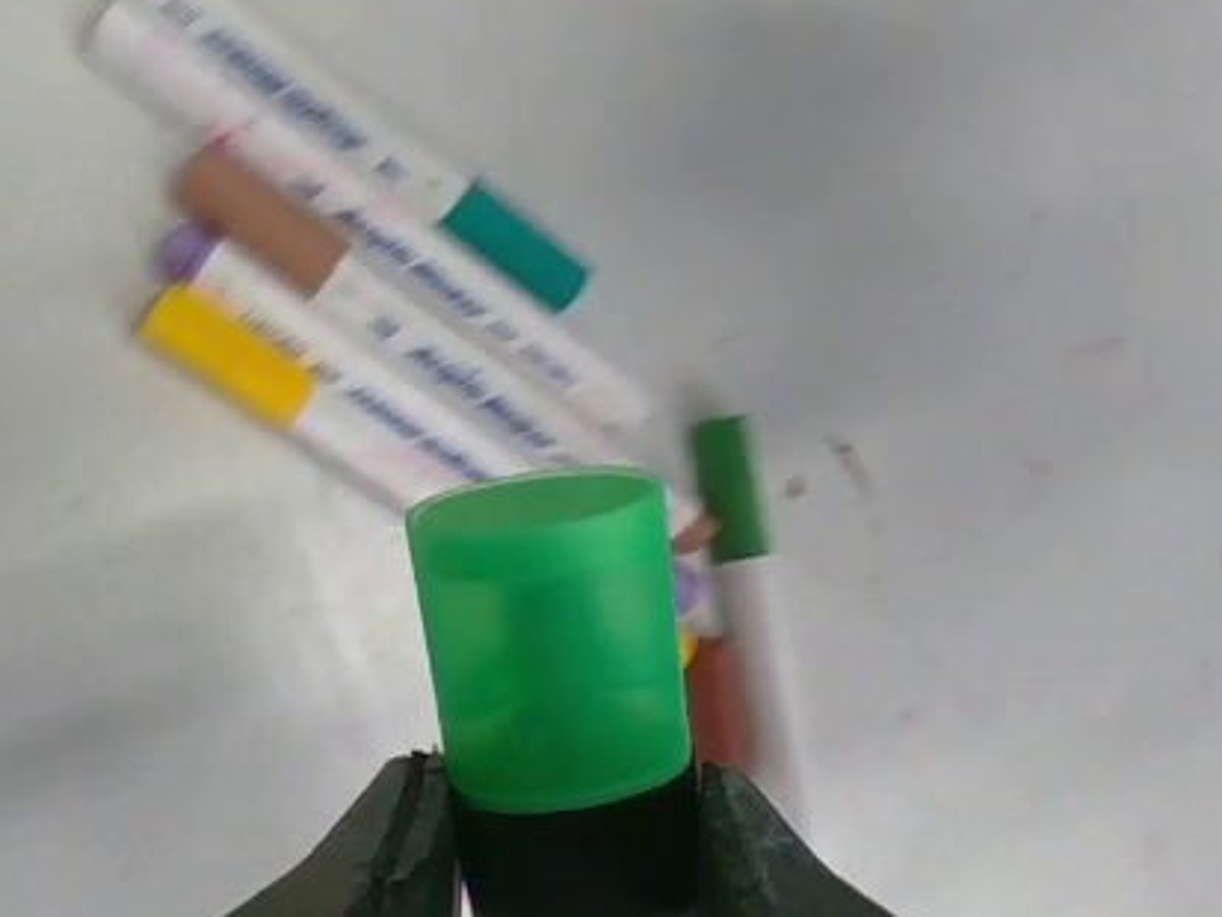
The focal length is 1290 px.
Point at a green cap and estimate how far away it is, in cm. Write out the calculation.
Location: (539, 548)
Edge pixels: (529, 478), (583, 804)
Apparent size = √((583 - 529)² + (804 - 478)²) = 330 px
Actual size ≈ 3.4 cm
Distance from the camera = focal length × actual size / apparent size = 1290 × 3.4 / 330 = 13.3 cm
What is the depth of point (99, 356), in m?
0.23
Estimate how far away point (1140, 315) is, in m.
0.33
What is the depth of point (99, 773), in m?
0.23
